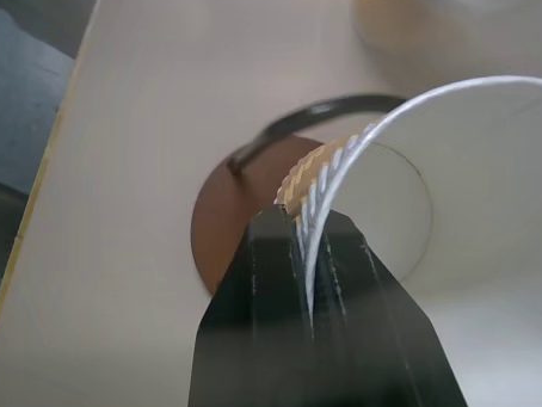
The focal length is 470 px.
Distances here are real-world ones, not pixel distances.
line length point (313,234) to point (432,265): 0.09 m
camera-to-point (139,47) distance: 0.26 m
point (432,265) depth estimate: 0.15 m
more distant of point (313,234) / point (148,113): point (148,113)
